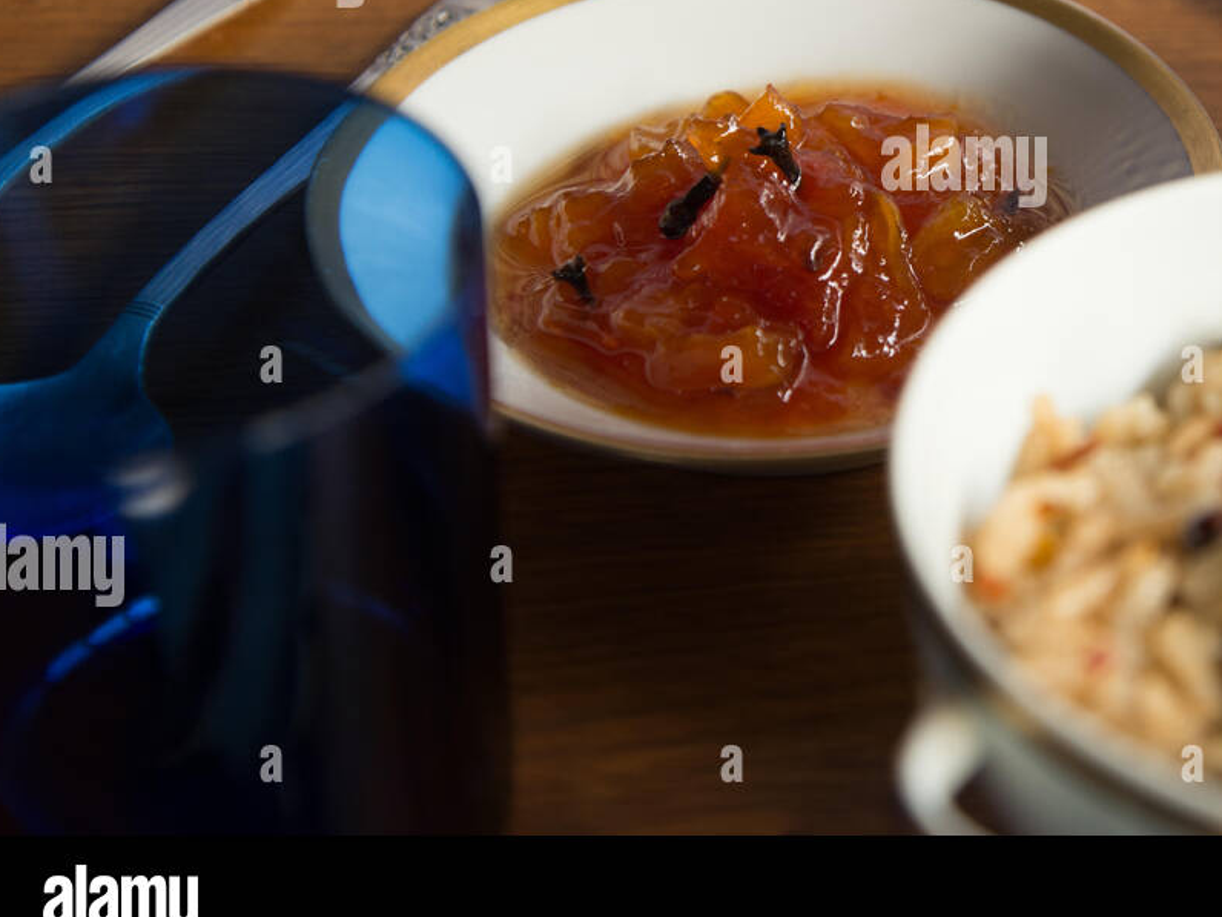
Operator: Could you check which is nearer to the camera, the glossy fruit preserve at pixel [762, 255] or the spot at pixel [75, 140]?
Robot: spot at pixel [75, 140]
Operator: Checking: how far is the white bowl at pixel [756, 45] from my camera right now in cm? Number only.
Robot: 63.2
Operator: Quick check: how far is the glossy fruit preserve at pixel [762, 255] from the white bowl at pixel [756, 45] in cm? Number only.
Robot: 9.3
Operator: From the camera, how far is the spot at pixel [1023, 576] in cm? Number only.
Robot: 44.1
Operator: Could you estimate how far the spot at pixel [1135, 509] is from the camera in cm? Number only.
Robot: 45.1
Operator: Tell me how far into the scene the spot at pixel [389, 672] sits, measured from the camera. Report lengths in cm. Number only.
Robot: 41.6
